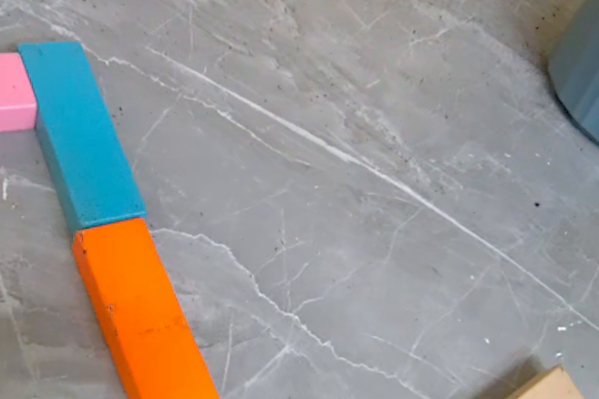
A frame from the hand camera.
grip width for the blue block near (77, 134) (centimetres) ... 3.2
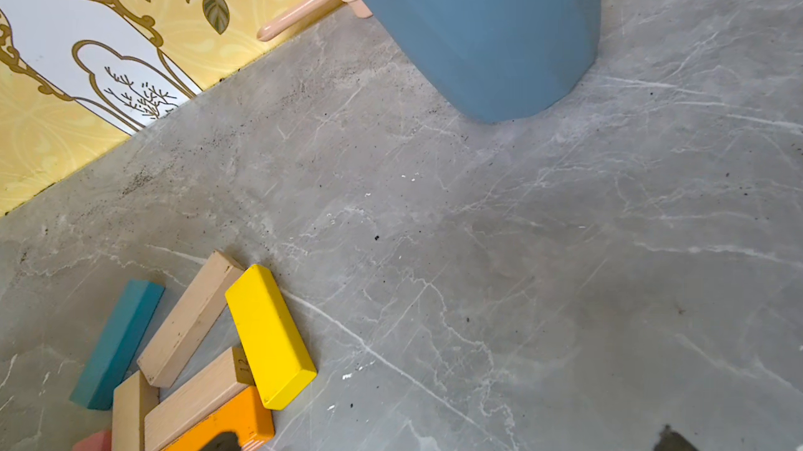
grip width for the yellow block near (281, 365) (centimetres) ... 3.7
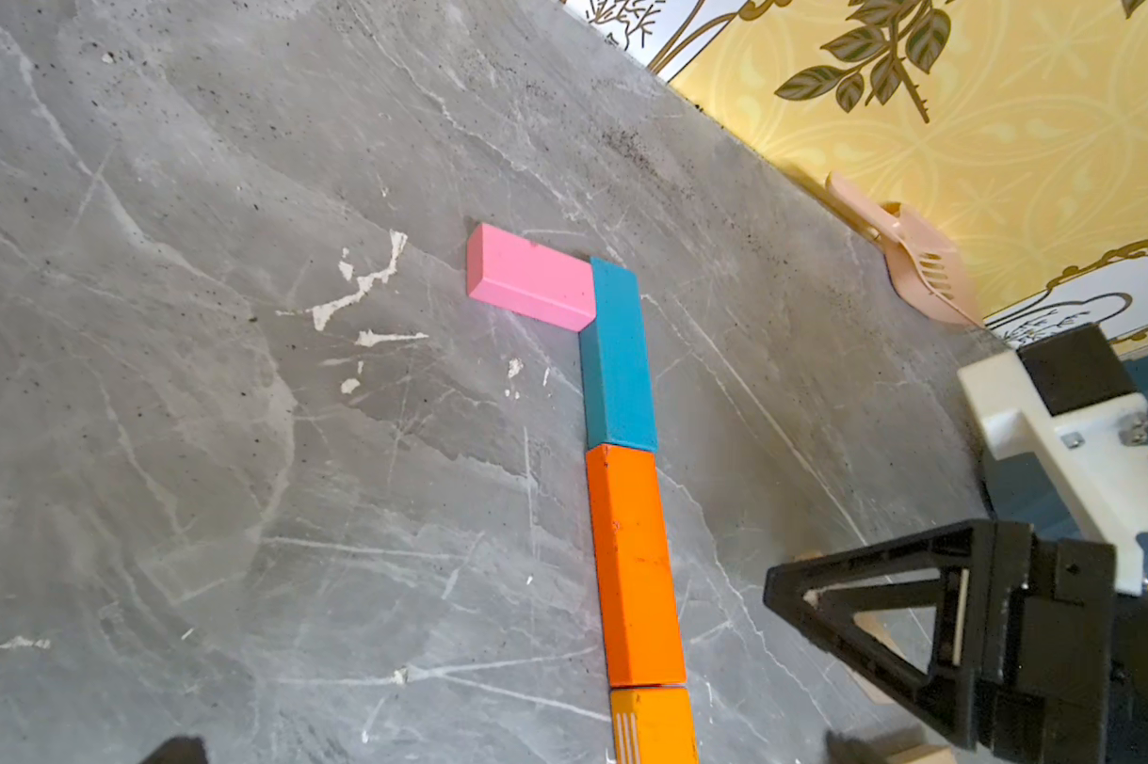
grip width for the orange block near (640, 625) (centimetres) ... 3.1
